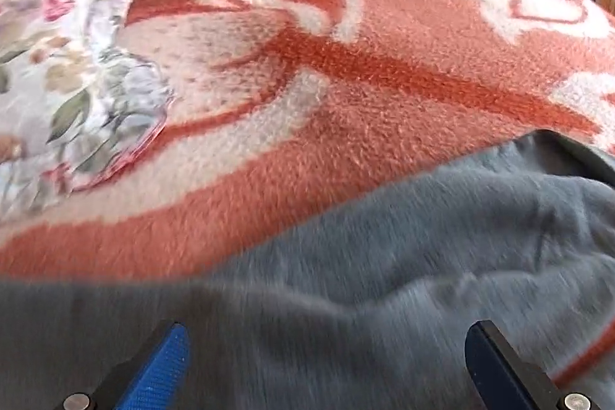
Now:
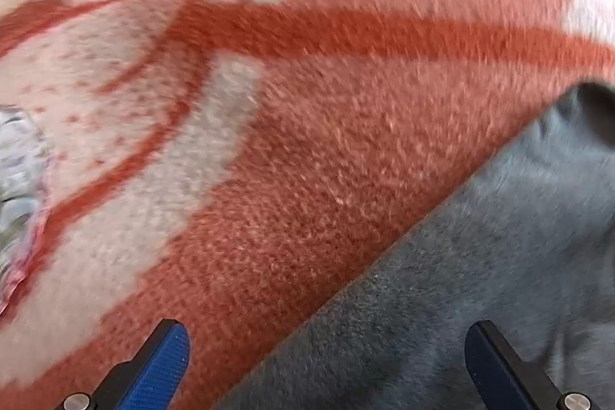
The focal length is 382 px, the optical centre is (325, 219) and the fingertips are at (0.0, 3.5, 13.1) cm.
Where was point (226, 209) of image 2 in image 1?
[286, 154]
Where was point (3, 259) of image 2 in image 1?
[118, 147]
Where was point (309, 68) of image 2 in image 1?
[358, 89]
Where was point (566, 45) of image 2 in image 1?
[545, 109]
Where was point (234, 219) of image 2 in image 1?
[289, 160]
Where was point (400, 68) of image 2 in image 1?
[416, 101]
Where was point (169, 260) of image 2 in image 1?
[242, 172]
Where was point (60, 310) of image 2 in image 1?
[156, 184]
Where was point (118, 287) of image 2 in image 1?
[203, 179]
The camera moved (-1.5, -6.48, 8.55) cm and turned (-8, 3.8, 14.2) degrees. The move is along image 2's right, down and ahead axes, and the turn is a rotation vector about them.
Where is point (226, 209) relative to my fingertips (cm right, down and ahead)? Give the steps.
Same point in image 1: (286, 154)
Lens distortion: small
With the camera's turn undone = (286, 154) rotated by (8, -3.8, -14.2) degrees = (236, 112)
Disparity in y = 112 − 209 = -97 px
Pixels from centre = 112 − 219 = -107 px
Depth = (focal length × move down − pixels from centre × move ahead) / disparity = (382 × (-6.48) − (-107) × 8.55) / (-97) = (-2475.36 − (-914.85)) / (-97) = -1560.51 / (-97) = 16.1 cm
Right of the camera = (x − centre x) × depth / focal length = (226 − 325) × 16.1 / 382 = -4.2 cm
Down from the camera = (y − centre y) × depth / focal length = (209 − 219) × 16.1 / 382 = -0.4 cm
Offset = (right, down, depth) − fingertips = (-4.2, -0.4, 16.1) − (0.0, 3.5, 13.1) = (-4.2, -3.9, 3.0) cm
If I closed now, would that point be between the fingertips? no
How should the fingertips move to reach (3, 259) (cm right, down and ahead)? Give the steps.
Same point in image 1: (118, 147)
Lens distortion: too large to triangulate
Estimated depth ≈ 14.2 cm
Right of the camera ≈ -16.4 cm
Down from the camera ≈ 2.0 cm
Offset = (right, down, depth) − fingertips = (-16.4, 2.0, 14.2) − (0.0, 3.5, 13.1) = (-16.4, -1.5, 1.1) cm
If I closed now, would that point be between the fingertips? no
